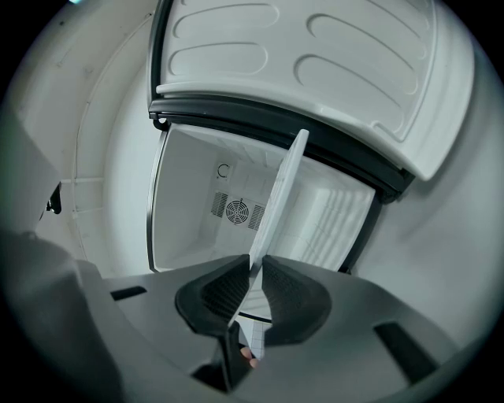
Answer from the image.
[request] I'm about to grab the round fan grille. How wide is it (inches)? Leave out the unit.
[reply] 3.2
